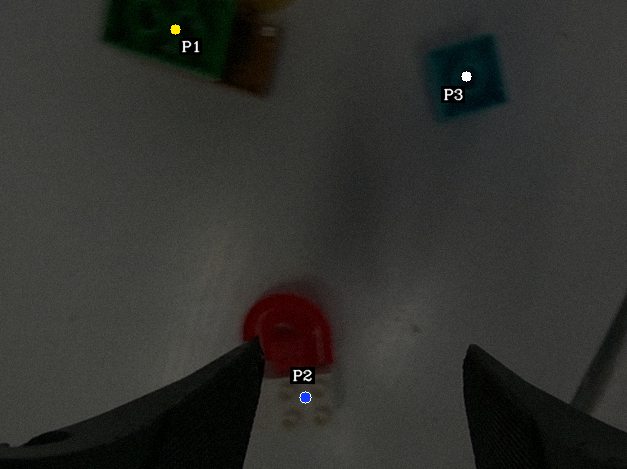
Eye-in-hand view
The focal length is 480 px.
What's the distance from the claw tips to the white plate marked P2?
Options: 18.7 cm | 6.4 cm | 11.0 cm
11.0 cm

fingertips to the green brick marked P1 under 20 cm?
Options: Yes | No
Yes

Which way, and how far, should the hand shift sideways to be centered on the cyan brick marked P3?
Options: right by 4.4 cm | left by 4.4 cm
right by 4.4 cm

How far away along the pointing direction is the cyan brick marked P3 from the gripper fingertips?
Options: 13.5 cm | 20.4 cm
13.5 cm

